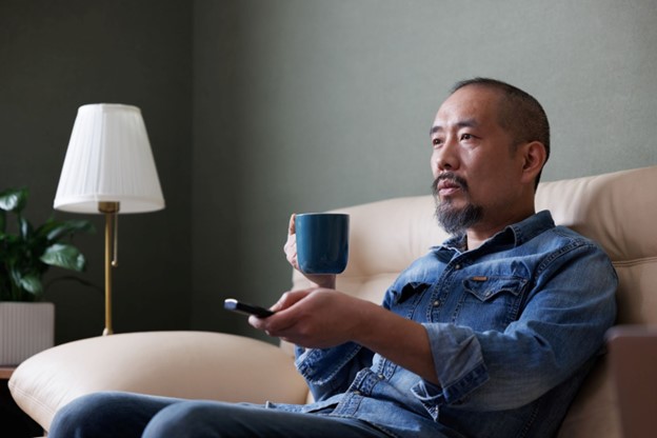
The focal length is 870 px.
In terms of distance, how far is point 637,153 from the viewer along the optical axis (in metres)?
1.75

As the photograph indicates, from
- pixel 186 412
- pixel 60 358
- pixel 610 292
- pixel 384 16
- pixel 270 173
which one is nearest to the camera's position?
pixel 186 412

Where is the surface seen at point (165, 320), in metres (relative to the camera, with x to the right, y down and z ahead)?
(-0.62, 0.39, 3.36)

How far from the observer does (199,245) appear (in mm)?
3371

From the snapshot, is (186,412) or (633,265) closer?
(186,412)

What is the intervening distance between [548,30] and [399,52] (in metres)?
0.56

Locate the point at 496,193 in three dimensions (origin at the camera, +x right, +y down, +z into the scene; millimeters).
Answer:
(285, -44, 1485)

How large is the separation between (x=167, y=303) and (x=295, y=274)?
1.26 m

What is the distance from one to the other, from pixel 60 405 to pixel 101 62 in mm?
1753

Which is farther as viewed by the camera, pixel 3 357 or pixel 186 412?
pixel 3 357

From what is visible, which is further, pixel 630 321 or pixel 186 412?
pixel 630 321

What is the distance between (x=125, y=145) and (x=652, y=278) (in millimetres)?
1663

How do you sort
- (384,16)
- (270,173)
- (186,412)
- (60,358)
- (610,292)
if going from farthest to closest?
(270,173) → (384,16) → (60,358) → (610,292) → (186,412)

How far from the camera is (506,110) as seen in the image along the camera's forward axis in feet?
4.95

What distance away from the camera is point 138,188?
2561 millimetres

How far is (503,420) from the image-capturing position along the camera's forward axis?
1.24 m

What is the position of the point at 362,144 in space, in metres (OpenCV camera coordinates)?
(0.10, -0.22, 2.56)

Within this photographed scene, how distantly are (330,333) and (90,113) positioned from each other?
5.63ft

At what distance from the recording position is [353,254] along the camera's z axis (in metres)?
2.07

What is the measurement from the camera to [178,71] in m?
3.41

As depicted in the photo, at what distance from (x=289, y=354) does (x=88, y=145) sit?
93 cm

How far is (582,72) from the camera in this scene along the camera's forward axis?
1.87 metres

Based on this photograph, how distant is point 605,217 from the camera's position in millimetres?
1452
